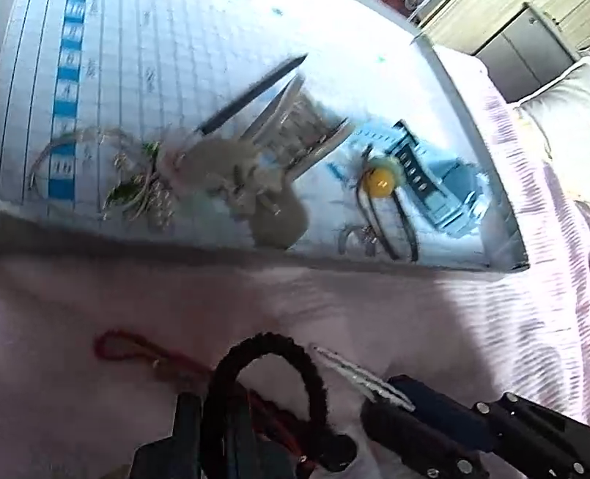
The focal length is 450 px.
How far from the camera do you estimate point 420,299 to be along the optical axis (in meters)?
0.25

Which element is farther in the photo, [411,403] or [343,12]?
[343,12]

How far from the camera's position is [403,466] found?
169 mm

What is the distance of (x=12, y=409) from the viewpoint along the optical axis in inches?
3.84

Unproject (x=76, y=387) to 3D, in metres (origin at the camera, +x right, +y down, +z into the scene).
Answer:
(-0.064, 0.044, 0.117)

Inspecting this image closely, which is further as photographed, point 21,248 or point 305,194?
point 305,194

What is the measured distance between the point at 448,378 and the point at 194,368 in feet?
0.50

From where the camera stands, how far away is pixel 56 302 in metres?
0.13

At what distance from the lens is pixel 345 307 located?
0.20m

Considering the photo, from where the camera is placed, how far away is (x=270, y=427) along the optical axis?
145 millimetres

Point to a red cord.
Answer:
[132,348]

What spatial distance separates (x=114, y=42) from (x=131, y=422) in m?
0.17

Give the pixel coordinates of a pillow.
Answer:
[564,119]

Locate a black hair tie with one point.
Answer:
[278,346]

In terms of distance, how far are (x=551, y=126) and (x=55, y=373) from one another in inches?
38.28

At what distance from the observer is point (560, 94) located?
836mm

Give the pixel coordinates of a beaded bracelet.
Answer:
(132, 171)

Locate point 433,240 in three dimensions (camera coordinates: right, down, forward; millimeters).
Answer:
(91, -1, 286)

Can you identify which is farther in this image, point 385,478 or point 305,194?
point 305,194

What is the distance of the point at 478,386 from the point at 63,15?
0.998 feet

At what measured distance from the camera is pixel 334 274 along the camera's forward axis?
21.1 cm
